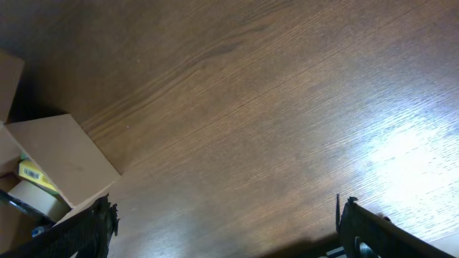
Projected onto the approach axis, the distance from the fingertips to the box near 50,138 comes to 214 millimeters.
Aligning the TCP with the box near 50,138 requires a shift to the left.
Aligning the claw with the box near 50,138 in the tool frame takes 249 millimeters left and 76 millimeters down.
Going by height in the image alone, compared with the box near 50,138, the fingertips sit lower.
